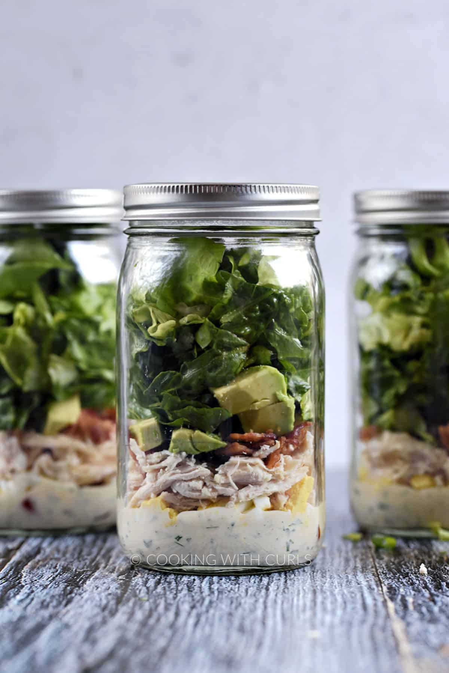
<question>Can you tell me whether the ribbed metal lid located at column 220, row 201 or the point at column 221, row 41 is closer to the camera?</question>
<answer>ribbed metal lid located at column 220, row 201</answer>
<question>Does the glass jar located at column 222, row 377 fall at a range of less than 20 inches from the camera?</question>
<answer>no</answer>
<question>Depth-wise, the point at column 419, row 113 or the point at column 28, row 481: which comes first?</question>
<answer>point at column 28, row 481</answer>
<question>Tell me how far it is between the glass jar located at column 222, row 377 and the ribbed metal lid located at column 220, row 201. Use inches.</question>
<answer>3.2</answer>
<question>How far back from the lens is the avocado chunk located at column 252, row 389, in inches?</question>
<answer>25.6</answer>
